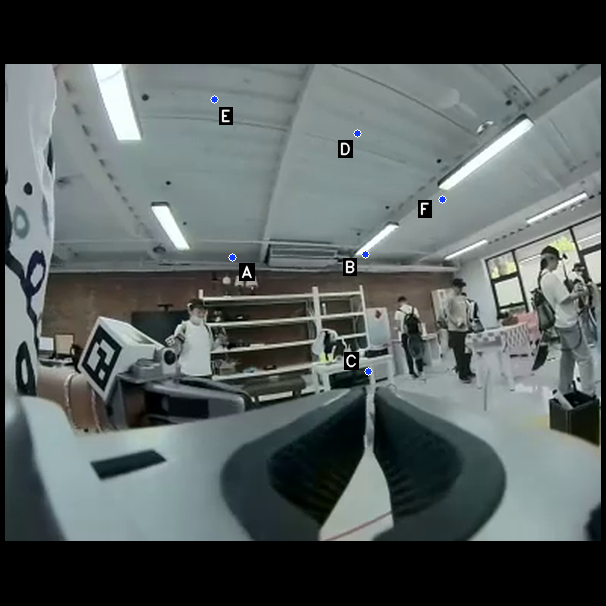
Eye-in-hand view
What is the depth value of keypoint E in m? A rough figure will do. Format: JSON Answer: {"answer_m": 1.5}
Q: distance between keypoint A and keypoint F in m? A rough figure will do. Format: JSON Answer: {"answer_m": 4.4}
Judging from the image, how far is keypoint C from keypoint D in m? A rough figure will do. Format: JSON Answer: {"answer_m": 3.0}
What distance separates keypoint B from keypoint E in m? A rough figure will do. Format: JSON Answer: {"answer_m": 4.1}
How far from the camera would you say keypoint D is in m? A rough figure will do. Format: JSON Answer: {"answer_m": 1.9}
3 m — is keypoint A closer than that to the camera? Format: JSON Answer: {"answer": false}
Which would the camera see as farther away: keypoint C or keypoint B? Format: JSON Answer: {"answer": "keypoint B"}
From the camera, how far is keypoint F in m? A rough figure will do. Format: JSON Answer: {"answer_m": 3.0}
